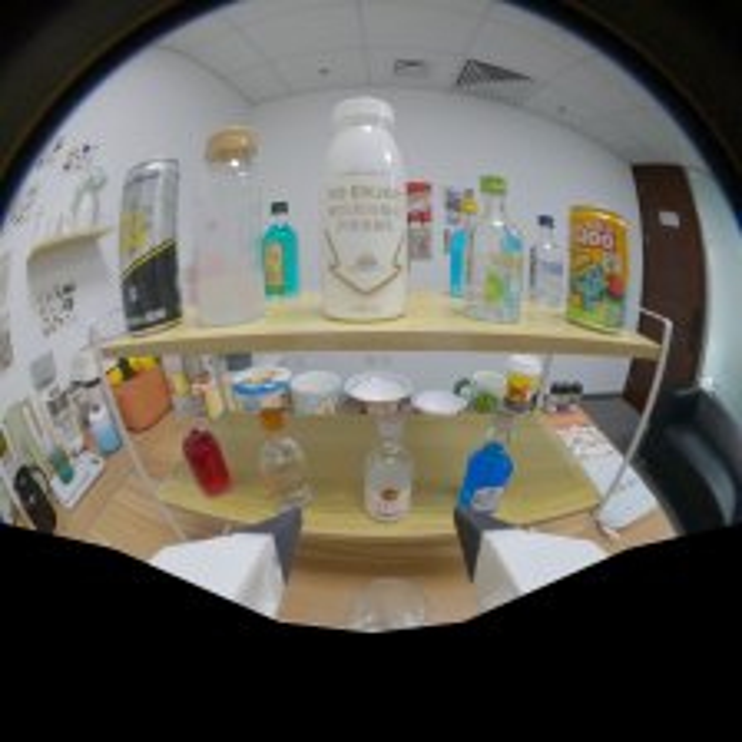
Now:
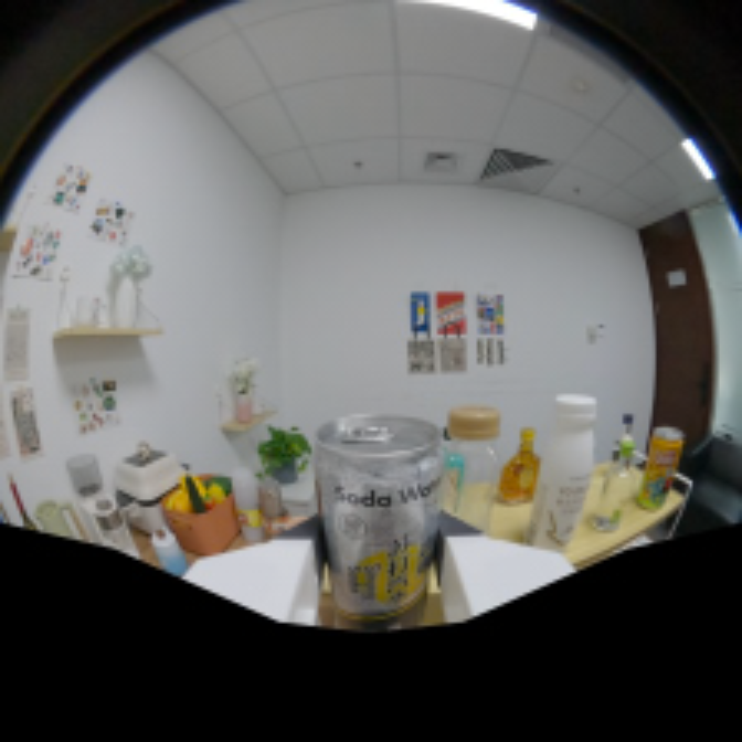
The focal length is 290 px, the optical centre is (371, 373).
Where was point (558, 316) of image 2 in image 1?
[534, 218]
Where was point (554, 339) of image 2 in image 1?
[529, 240]
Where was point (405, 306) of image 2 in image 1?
hidden
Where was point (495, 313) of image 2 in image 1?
[463, 204]
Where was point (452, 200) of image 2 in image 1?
[423, 101]
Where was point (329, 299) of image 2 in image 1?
[291, 191]
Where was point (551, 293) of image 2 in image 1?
[527, 195]
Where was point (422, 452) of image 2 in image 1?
moved
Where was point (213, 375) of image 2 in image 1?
hidden
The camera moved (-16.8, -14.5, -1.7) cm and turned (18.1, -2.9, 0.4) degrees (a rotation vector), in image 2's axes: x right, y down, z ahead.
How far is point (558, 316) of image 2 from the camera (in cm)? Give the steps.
In image 1: (534, 218)
Lens distortion: too large to triangulate
Depth by eye ~ 187.1 cm
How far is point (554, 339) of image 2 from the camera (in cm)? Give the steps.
In image 1: (529, 240)
Lens distortion: too large to triangulate
Depth by eye ~ 188.8 cm
